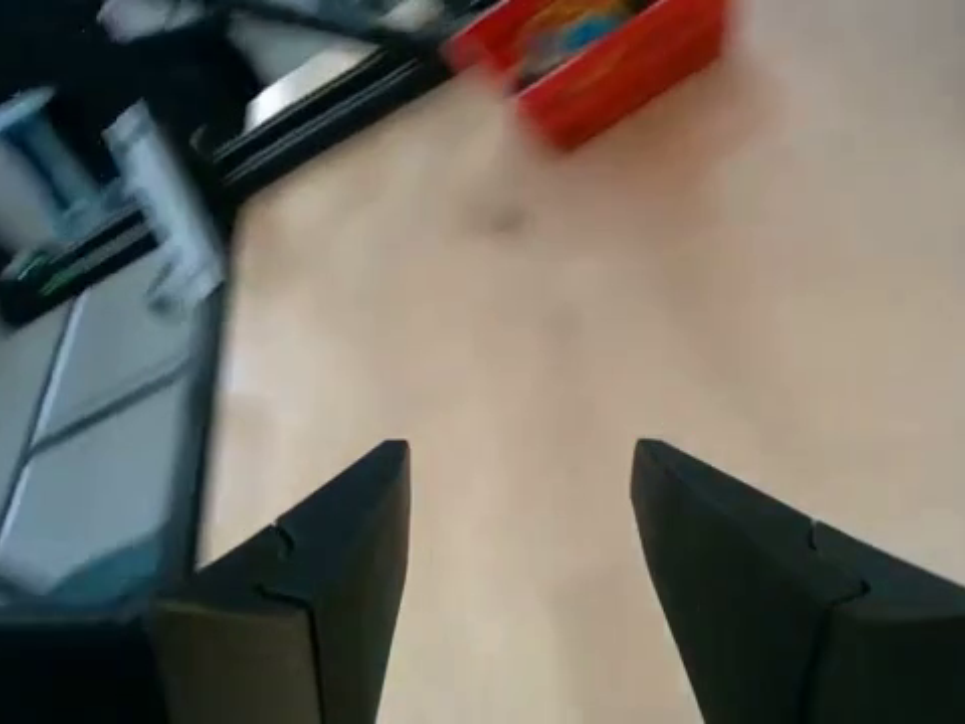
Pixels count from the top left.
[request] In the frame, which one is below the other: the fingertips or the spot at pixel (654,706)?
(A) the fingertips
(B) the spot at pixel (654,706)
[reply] (B) the spot at pixel (654,706)
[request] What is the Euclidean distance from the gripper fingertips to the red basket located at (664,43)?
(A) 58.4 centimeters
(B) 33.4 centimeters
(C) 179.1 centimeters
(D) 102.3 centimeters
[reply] (B) 33.4 centimeters
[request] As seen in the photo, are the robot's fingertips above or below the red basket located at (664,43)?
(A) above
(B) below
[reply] (B) below
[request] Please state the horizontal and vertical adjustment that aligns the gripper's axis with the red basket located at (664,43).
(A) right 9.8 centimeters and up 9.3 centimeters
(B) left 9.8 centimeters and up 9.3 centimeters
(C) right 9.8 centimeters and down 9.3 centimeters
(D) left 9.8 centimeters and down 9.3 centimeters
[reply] (A) right 9.8 centimeters and up 9.3 centimeters
